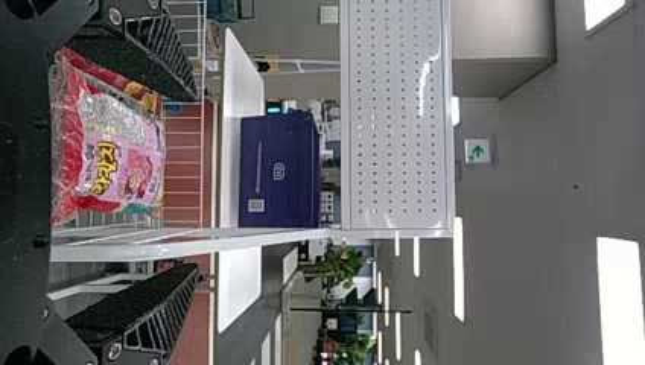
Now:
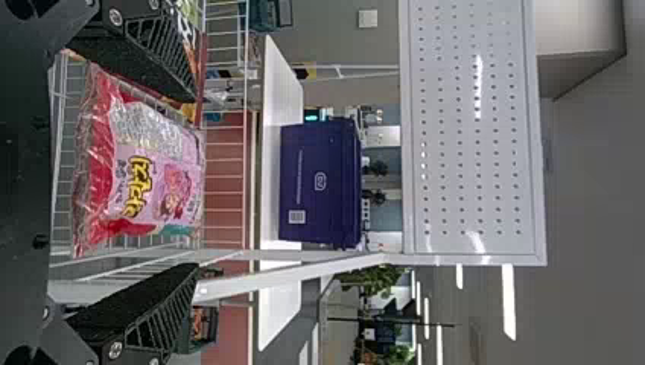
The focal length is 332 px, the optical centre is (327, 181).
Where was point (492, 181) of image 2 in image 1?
[414, 168]
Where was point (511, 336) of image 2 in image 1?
[460, 318]
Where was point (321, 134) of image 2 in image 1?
[280, 126]
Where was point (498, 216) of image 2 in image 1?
[419, 197]
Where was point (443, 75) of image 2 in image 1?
[376, 77]
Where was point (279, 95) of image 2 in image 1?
[239, 87]
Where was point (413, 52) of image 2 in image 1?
[351, 56]
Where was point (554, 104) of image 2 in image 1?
[498, 103]
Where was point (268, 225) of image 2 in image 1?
[228, 213]
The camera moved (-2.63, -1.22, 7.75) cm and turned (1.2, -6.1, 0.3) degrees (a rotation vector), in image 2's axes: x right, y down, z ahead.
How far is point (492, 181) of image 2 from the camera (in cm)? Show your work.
Match in image 1: (414, 168)
Lens distortion: small
Without the rotation = (414, 168) rotated by (-1.2, 6.1, -0.3) degrees = (453, 174)
Parallax in x = 453 - 492 = -39 px
Pixels from centre = 453 - 327 = 126 px
Depth = (focal length × move right - pixels from centre × move ahead) / parallax = (332 × (-2.63) - 126 × 7.75) / (-39) = (-873.16 - 976.5) / (-39) = -1849.66 / (-39) = 47.4 cm
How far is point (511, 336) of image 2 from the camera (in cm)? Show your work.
Match in image 1: (460, 318)
Lens distortion: small
Without the rotation = (460, 318) rotated by (-1.2, 6.1, -0.3) degrees = (505, 333)
Parallax in x = 505 - 511 = -6 px, too small to triangulate
Depth by eye ≈ 363.8 cm
